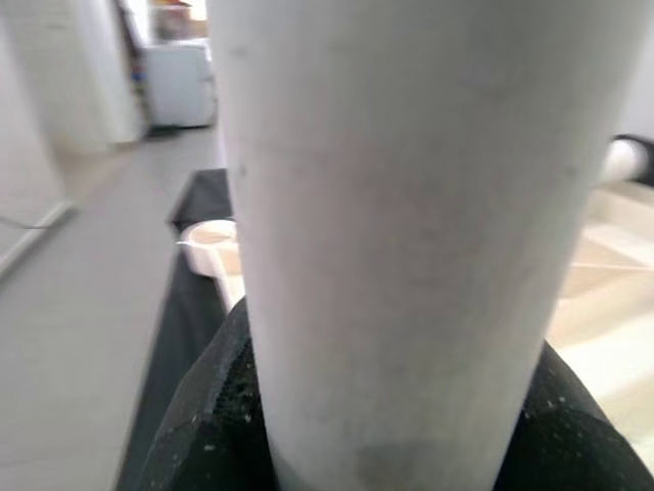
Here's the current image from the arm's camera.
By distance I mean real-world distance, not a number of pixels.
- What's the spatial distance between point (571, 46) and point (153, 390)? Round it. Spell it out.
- twenty-seven centimetres
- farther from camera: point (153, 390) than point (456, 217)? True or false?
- true
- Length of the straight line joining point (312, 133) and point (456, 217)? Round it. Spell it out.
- two centimetres
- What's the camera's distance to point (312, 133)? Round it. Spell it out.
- four centimetres
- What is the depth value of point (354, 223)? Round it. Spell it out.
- five centimetres
